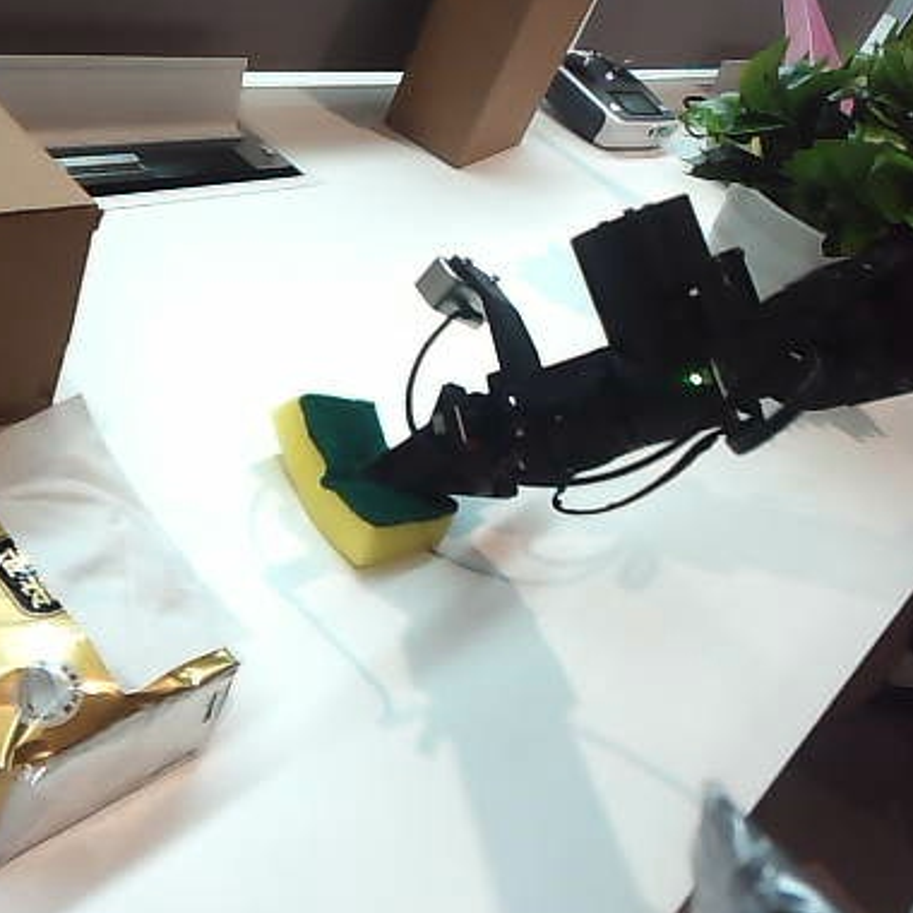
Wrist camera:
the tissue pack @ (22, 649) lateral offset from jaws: 5 in left
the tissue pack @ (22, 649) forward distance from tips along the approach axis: 9 in
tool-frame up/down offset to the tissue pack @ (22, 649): 7 in down
